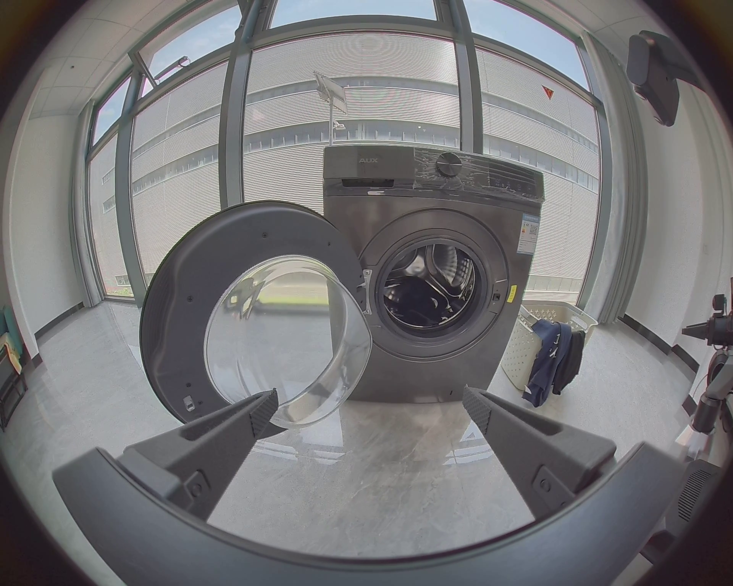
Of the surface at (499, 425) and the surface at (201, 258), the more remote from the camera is the surface at (201, 258).
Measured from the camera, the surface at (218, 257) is 21 centimeters away.
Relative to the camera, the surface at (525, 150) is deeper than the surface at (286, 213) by 65 centimeters.
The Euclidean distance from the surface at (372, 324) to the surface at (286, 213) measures 39 centimeters.
